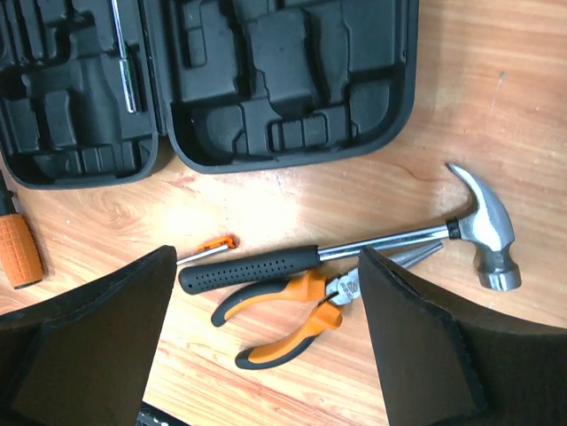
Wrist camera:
Prompt: To tow the orange-handled screwdriver at pixel (20, 261) over to the pliers at pixel (335, 293), which way should the robot drag it, left or right?
[A] left
[B] right
Response: B

Prompt: If a cursor that belongs on the orange-handled screwdriver at pixel (20, 261) sat on the pliers at pixel (335, 293) instead, which way would it be off, left or right?
[A] left
[B] right
Response: B

